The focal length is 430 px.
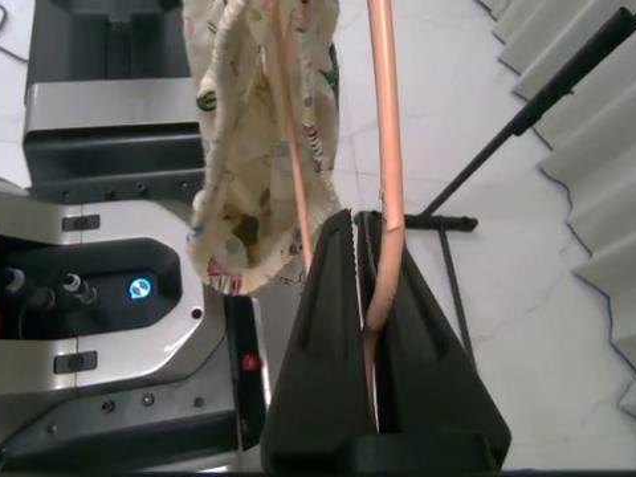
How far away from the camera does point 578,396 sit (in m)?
1.21

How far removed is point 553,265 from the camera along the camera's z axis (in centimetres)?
139.1

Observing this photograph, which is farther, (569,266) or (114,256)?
(569,266)

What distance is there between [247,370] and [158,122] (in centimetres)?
52.7

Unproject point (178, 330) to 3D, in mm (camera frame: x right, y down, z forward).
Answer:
(-101, 66, 305)

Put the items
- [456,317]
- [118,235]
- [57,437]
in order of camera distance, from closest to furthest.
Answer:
[57,437] < [118,235] < [456,317]

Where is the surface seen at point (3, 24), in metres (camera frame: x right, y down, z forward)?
(-0.876, -0.596, 1.163)

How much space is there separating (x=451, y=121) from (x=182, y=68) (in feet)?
4.38

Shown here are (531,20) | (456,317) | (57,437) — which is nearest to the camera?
(57,437)

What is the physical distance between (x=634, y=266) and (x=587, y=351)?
29.0cm

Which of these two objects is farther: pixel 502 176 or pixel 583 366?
pixel 502 176

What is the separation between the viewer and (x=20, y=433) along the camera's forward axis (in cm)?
28.4

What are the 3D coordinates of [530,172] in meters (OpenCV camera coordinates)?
(0.777, -0.241, 1.543)

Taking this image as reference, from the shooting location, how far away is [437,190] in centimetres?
139.2

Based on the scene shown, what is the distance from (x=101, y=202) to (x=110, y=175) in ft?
0.09

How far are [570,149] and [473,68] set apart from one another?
1.698 feet

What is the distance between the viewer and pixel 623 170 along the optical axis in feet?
4.36

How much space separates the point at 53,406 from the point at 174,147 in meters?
0.22

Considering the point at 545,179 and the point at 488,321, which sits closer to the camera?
the point at 488,321

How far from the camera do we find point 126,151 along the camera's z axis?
35.6 centimetres

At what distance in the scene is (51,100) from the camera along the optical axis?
0.35m

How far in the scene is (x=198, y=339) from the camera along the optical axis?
309 millimetres

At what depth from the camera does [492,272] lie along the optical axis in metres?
1.31
